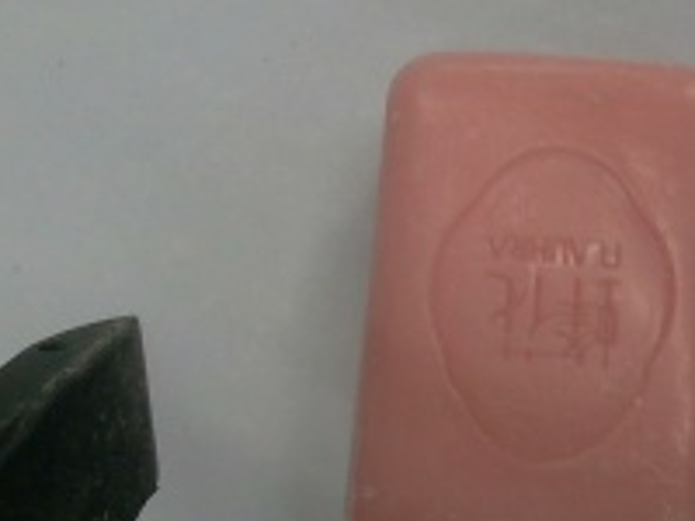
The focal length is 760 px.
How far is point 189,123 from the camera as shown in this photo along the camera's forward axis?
0.15 metres

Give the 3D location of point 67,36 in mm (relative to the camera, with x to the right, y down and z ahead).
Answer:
(-54, -44, 158)

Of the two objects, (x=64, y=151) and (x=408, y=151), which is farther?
(x=64, y=151)

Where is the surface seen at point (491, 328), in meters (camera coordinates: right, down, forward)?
(0.020, 0.009, 0.101)

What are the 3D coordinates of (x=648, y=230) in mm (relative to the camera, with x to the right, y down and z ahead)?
(41, -4, 99)

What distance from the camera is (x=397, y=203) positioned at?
10.9 cm

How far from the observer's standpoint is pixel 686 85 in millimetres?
104

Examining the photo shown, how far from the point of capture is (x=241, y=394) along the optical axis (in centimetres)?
13.4

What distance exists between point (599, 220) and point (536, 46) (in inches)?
1.91

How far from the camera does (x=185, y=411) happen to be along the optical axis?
13.5 cm

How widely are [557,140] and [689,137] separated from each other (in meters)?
0.02

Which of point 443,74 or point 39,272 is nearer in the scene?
point 443,74

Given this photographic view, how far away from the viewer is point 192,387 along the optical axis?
0.446 feet

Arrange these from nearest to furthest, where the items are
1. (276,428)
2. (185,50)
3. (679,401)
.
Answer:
1. (679,401)
2. (276,428)
3. (185,50)

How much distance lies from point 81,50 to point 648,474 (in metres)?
0.13

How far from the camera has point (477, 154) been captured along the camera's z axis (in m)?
0.11

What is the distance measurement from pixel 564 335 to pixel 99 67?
0.11m

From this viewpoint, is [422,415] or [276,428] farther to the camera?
[276,428]

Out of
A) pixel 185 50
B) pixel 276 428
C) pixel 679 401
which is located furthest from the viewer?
pixel 185 50

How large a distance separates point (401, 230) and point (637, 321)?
0.04 meters

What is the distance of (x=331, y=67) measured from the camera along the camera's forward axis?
14.4 cm

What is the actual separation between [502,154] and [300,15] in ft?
0.20

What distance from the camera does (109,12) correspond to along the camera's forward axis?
15.7 cm
